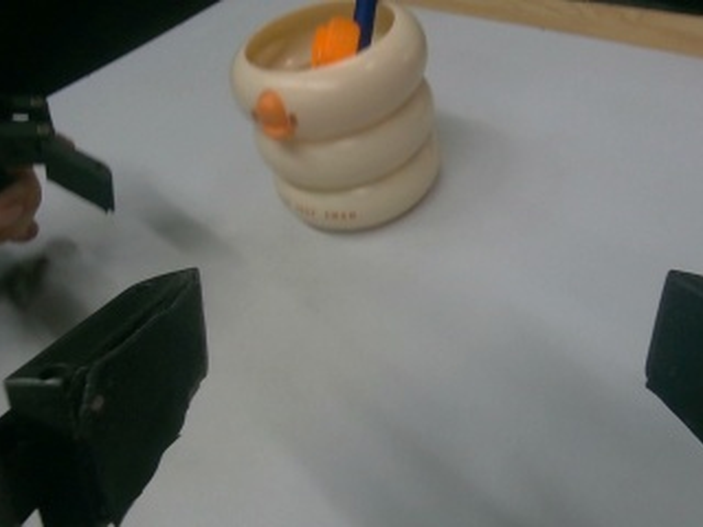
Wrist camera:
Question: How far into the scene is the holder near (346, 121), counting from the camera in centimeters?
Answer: 22.2

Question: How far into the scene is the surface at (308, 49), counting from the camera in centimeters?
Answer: 28.2

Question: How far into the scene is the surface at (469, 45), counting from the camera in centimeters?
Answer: 39.4

